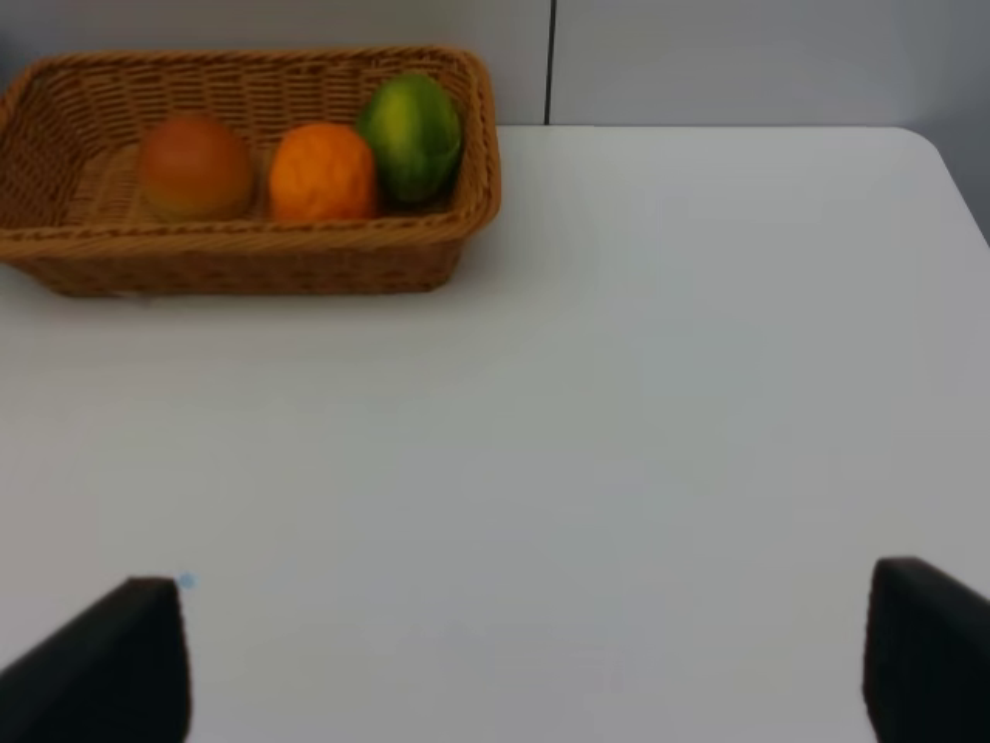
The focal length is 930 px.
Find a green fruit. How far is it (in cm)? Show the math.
Position in the image: (413, 138)
Edge pixels: (391, 79), (437, 194)
Size in pixels = √((437 - 391)² + (194 - 79)²) = 124 px
Actual size ≈ 7.1 cm
Depth = focal length · actual size / size in pixels = 930 · 7.1 / 124 = 53.2 cm
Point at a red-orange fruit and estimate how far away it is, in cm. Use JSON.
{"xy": [194, 164], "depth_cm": 53.2}
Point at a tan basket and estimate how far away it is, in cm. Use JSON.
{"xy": [234, 263], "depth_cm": 50.3}
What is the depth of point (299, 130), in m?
0.508
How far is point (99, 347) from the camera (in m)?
0.516
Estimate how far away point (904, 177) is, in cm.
61.7
